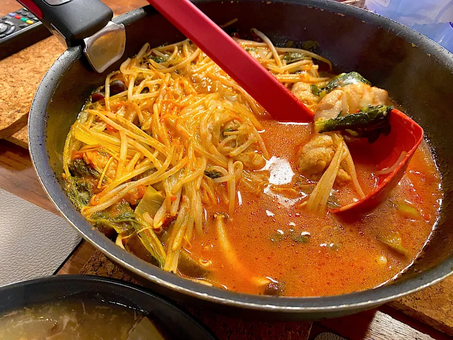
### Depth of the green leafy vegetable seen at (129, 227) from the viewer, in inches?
about 11.0 in

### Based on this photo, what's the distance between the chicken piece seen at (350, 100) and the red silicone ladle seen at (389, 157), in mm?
about 48 mm

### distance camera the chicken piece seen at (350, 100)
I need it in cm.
about 34.3 cm

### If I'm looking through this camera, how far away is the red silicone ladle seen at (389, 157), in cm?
about 33.3 cm

